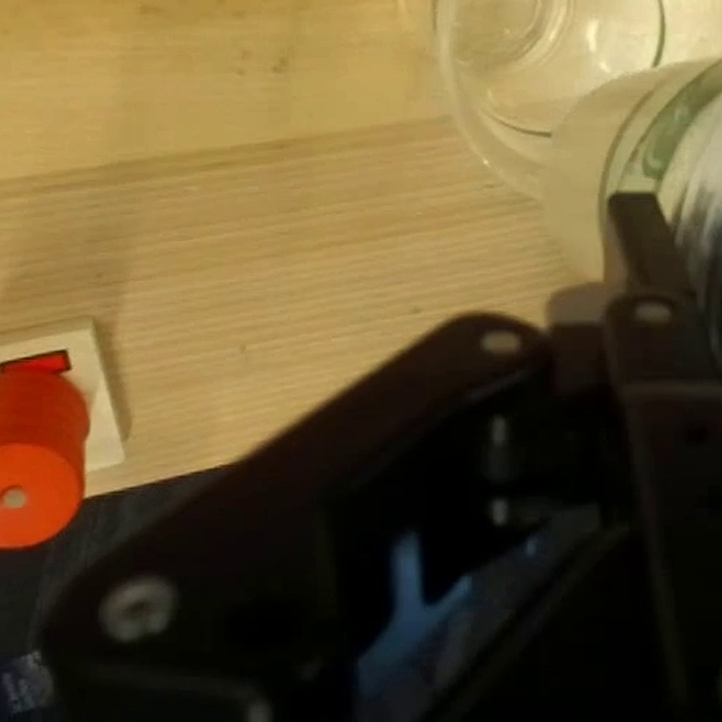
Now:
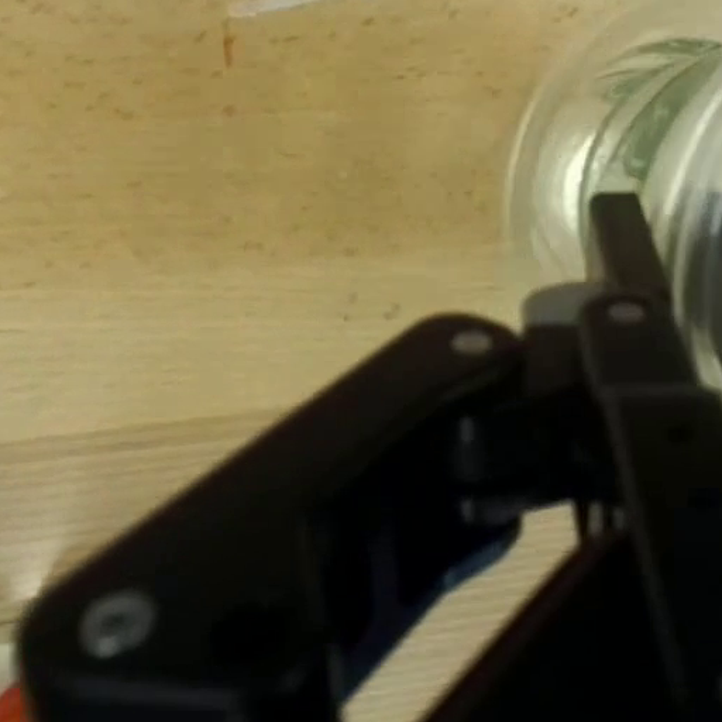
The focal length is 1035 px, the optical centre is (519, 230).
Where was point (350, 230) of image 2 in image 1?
out of view
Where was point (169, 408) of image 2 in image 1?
[93, 154]
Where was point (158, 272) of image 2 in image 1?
[70, 35]
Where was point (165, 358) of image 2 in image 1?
[85, 111]
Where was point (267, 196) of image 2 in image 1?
out of view
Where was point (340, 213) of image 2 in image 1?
out of view
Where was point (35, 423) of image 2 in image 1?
out of view
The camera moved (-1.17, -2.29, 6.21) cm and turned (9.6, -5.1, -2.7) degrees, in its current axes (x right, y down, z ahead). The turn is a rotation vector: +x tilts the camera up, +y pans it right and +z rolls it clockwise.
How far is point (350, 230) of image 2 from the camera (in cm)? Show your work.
Match in image 1: out of view, so can't triangulate
Depth ≈ 29.8 cm
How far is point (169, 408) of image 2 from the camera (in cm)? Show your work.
Match in image 1: (93, 154)
Lens distortion: small
Without the rotation = (93, 154) rotated by (-9.6, 5.1, 2.7) degrees = (197, 310)
Parallax in y = 310 − 408 = -98 px
Pixels from centre = 310 − 230 = 80 px
Depth = (focal length × move down − pixels from centre × move ahead) ÷ parallax = (1035 × (-2.29) − 80 × 6.21) ÷ (-98) = (-2370.15 − 496.8) ÷ (-98) = -2866.95 ÷ (-98) = 29.3 cm
